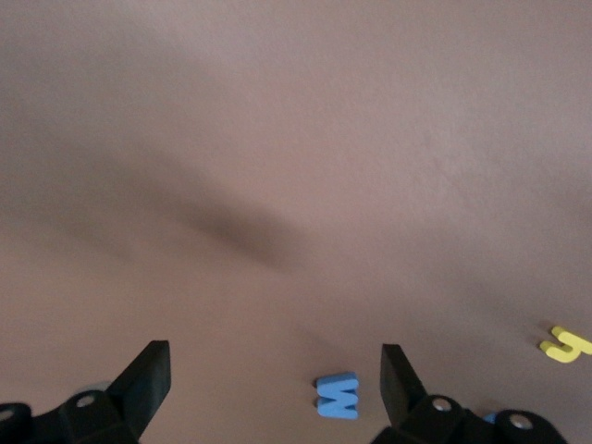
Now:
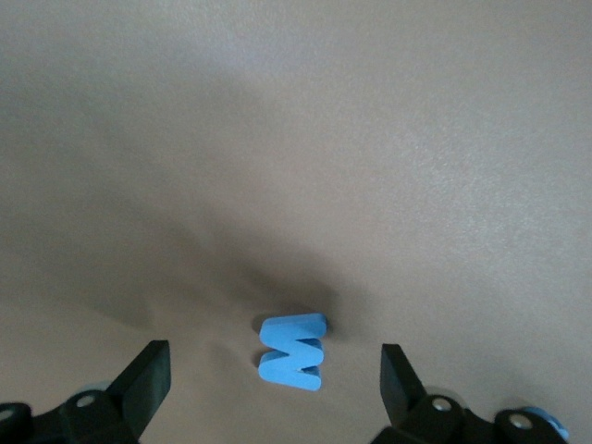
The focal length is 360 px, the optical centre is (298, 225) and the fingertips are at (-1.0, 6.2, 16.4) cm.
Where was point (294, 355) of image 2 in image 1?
[339, 400]
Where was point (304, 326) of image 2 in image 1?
[344, 382]
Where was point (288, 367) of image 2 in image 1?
[336, 407]
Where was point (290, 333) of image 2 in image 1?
[336, 387]
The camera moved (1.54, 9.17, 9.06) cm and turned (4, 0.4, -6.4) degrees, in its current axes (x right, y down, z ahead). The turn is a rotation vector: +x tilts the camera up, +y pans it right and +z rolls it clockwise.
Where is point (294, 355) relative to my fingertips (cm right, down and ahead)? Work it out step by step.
Same point in image 1: (339, 400)
Lens distortion: small
Corrected for the turn = (339, 400) rotated by (-4, -0.4, 6.4) degrees = (316, 436)
Parallax in y = 436 - 355 = 81 px
Pixels from centre = 436 - 225 = 211 px
Depth = (focal length * move down - pixels from centre * move ahead) / parallax = (360 * 9.17 - 211 * 9.06) / 81 = (3301.2 - 1911.66) / 81 = 1389.54 / 81 = 17.2 cm
Right of the camera = (x - centre x) * depth / focal length = (294 - 298) * 17.2 / 360 = -0.2 cm
Down from the camera = (y - centre y) * depth / focal length = (355 - 225) * 17.2 / 360 = 6.2 cm
From the fingertips = (right, down, depth) - fingertips = (-0.2, 6.2, 17.2) - (-1.0, 6.2, 16.4) = (0.8, 0.0, 0.8) cm
Is that point where the fingertips would close? maybe
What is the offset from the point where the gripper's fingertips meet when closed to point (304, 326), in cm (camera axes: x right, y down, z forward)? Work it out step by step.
Same point in image 1: (344, 382)
Lens distortion: small
Corrected for the turn = (344, 382) rotated by (-4, -0.4, 6.4) degrees = (323, 417)
Parallax in y = 417 - 326 = 91 px
Pixels from centre = 417 - 225 = 192 px
Depth = (focal length * move down - pixels from centre * move ahead) / parallax = (360 * 9.17 - 192 * 9.06) / 91 = (3301.2 - 1739.52) / 91 = 1561.68 / 91 = 17.2 cm
Right of the camera = (x - centre x) * depth / focal length = (304 - 298) * 17.2 / 360 = 0.3 cm
Down from the camera = (y - centre y) * depth / focal length = (326 - 225) * 17.2 / 360 = 4.8 cm
From the fingertips = (right, down, depth) - fingertips = (0.3, 4.8, 17.2) - (-1.0, 6.2, 16.4) = (1.3, -1.4, 0.8) cm
Is that point where the fingertips would close? maybe
